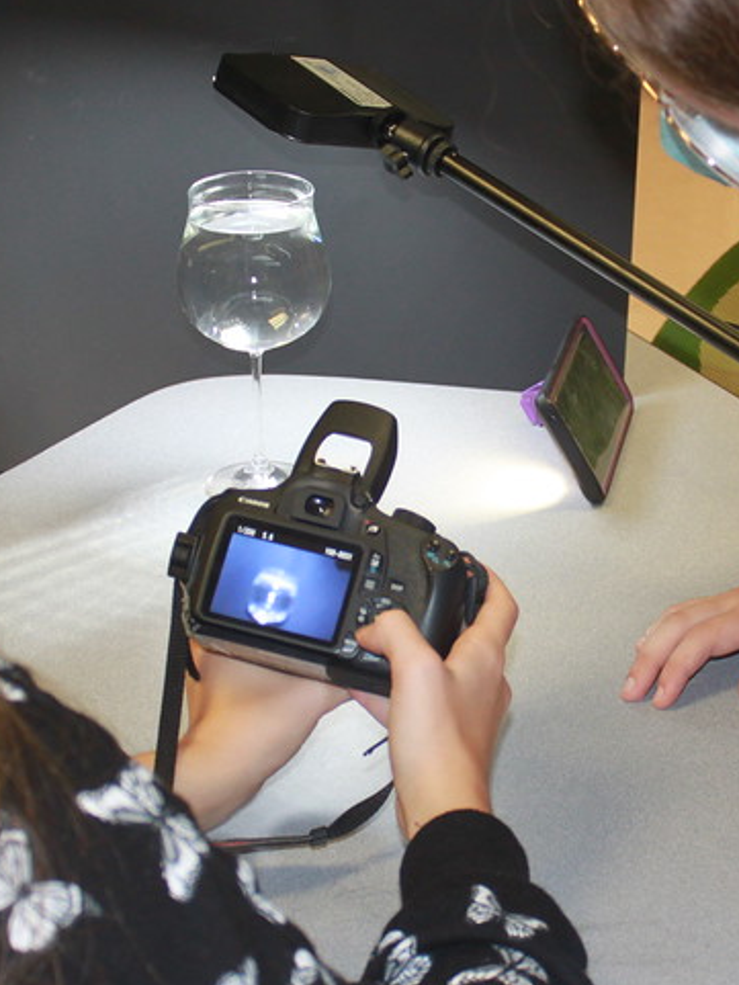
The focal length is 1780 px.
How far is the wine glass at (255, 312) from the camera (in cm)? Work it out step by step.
Opposite edges: (253, 169), (253, 489)
True span ≈ 22.7 cm
Span in pixels = 489 − 169 = 320 px
Depth = focal length × true span / span in pixels = 1780 × 22.7 / 320 = 126.3 cm
